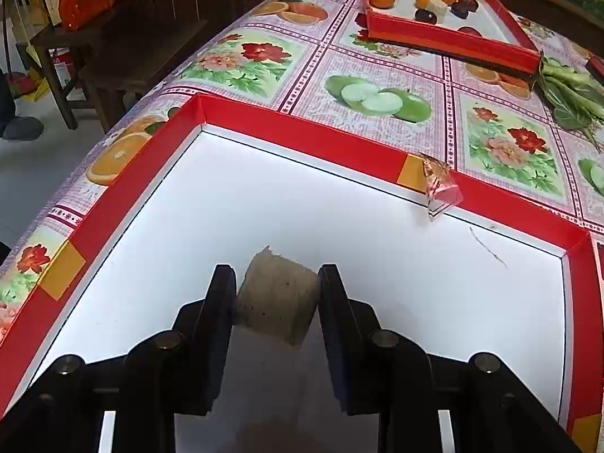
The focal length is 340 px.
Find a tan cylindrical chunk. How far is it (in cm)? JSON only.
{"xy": [276, 302], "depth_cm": 10.2}
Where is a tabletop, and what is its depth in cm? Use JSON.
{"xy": [391, 98], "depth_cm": 25.8}
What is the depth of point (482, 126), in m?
0.24
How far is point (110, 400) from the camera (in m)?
0.07
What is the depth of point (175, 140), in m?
0.19
